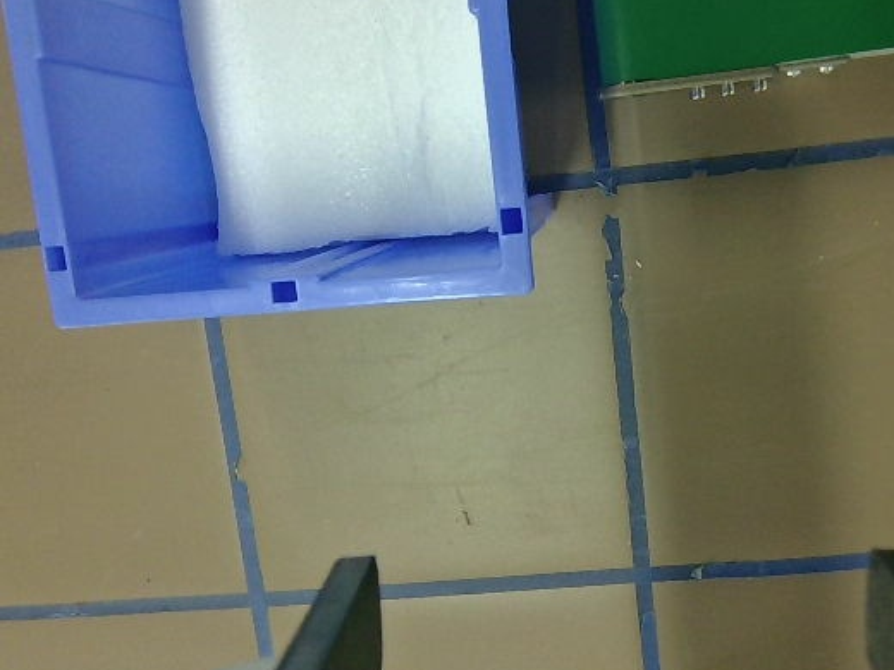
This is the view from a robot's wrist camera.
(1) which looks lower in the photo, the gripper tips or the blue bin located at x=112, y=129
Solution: The gripper tips
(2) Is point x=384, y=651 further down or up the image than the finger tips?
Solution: Down
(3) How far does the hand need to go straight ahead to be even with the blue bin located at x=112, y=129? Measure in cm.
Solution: Approx. 21.0 centimeters
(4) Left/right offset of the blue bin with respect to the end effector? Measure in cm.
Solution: Left by 21.3 centimeters
